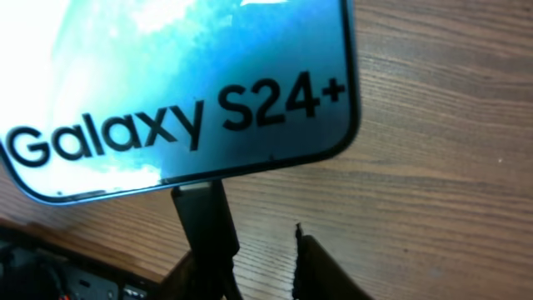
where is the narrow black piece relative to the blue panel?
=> just below its bottom edge
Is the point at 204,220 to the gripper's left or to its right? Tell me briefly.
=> My answer: left.
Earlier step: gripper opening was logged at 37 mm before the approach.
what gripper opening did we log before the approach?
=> The logged gripper opening was 37 mm.
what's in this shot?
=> A shiny blue panel with rounded corners and dark Galaxy S24+ lettering, above a brown wood-grain surface with black parts along the bottom edge.
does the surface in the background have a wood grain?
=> yes, it does
